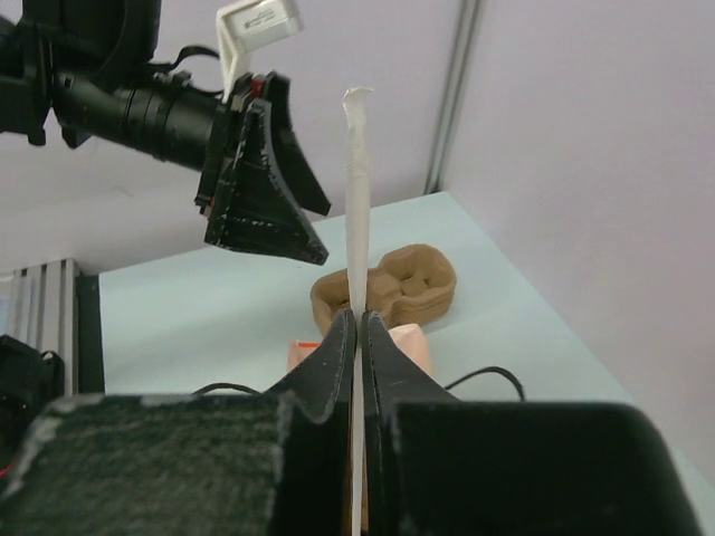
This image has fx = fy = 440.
the straw at 358,190 z distance from camera (cm)	13.2
the point at 274,297 z distance from camera (cm)	73.1
the point at 535,141 z distance from camera (cm)	68.4
the point at 47,106 z distance from camera (cm)	28.5
the point at 571,35 z distance from camera (cm)	57.6
the point at 396,170 z distance from camera (cm)	92.1
